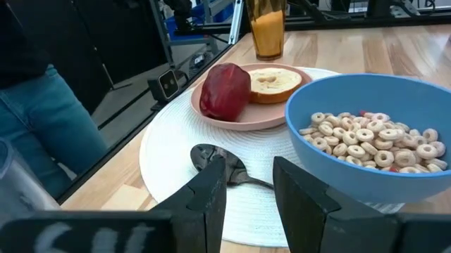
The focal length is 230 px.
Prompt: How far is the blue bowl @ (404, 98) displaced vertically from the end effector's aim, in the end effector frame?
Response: up 0.002 meters

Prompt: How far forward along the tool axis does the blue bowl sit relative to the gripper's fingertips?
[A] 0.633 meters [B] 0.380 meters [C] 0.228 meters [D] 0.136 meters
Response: D

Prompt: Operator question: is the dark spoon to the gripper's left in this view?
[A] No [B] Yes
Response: B

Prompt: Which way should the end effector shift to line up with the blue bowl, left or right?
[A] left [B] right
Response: B

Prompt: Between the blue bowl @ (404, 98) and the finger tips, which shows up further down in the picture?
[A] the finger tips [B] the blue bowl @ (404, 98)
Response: A

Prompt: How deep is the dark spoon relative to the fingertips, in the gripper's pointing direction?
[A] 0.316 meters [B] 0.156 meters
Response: B

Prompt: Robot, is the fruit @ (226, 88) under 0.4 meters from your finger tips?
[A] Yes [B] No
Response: A

